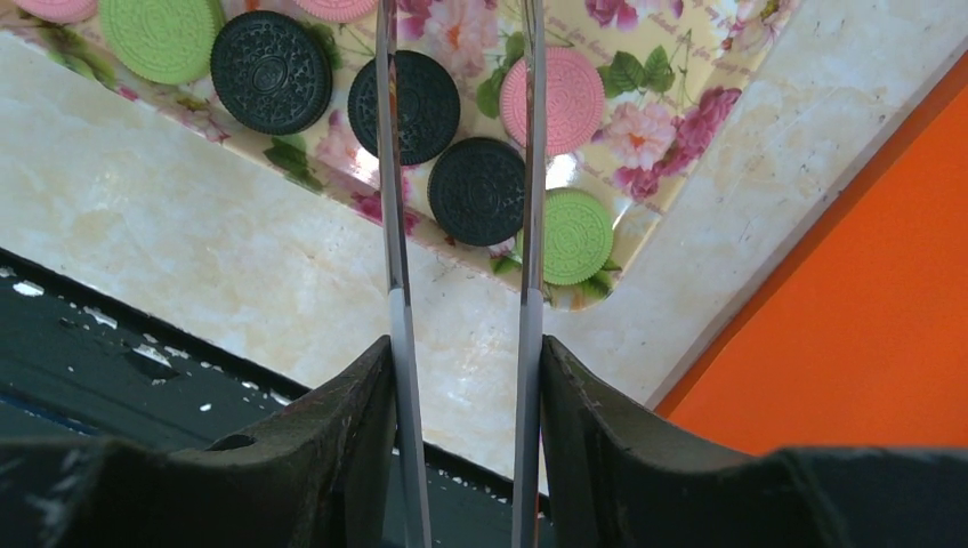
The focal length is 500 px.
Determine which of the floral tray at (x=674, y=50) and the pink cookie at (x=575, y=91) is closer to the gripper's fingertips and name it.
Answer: the pink cookie
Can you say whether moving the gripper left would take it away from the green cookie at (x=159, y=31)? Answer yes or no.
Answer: no
